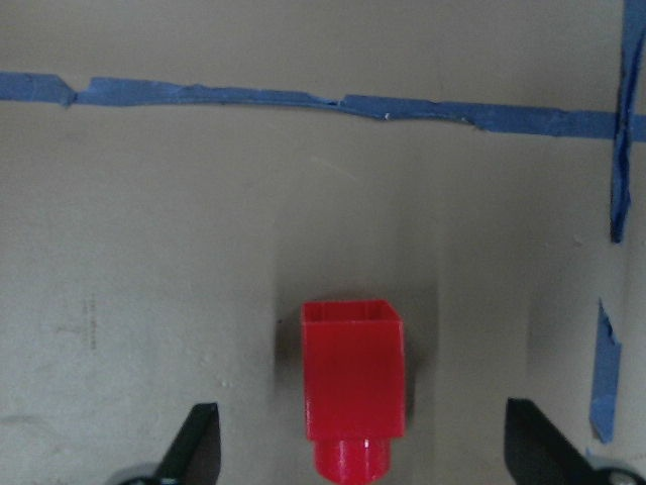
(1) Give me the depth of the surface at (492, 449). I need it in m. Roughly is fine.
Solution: 0.18 m
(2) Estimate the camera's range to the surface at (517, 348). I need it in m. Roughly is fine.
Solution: 0.18 m
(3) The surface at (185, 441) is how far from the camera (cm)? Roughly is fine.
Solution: 12 cm
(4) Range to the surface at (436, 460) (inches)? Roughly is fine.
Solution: 7 in
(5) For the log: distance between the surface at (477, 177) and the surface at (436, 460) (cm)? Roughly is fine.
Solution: 11 cm
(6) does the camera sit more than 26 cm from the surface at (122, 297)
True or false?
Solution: False
